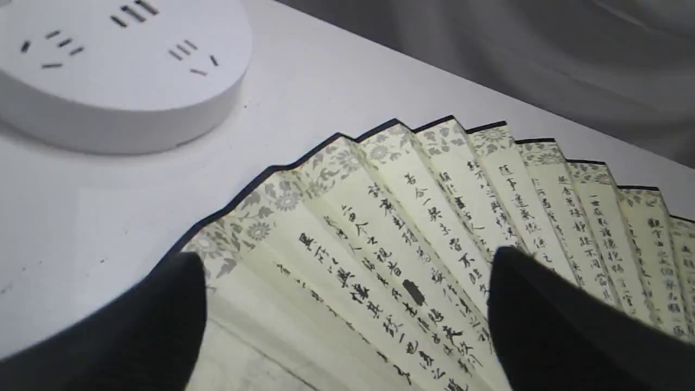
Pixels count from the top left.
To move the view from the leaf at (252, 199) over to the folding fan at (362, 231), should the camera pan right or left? Right.
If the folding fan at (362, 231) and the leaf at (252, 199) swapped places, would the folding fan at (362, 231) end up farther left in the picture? Yes.
